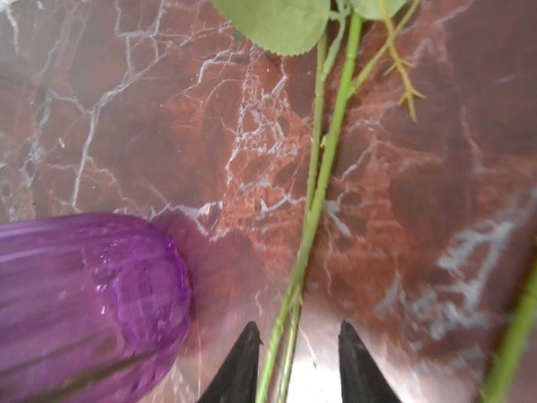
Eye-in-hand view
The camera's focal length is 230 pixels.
- am i left of the purple vase located at (x=86, y=288)
- no
- Estimate how much forward motion is left before the fingertips draw level with the purple vase located at (x=86, y=288). Report lengths in m.
- 0.010 m
- Measure how far the thin green flower stem located at (x=531, y=304) is from the gripper's fingertips. Report lengths in m.
- 0.090 m
- How far above or below the gripper's pointing line does the purple vase located at (x=86, y=288) sit in the in-hand camera, in m?
- up by 0.013 m
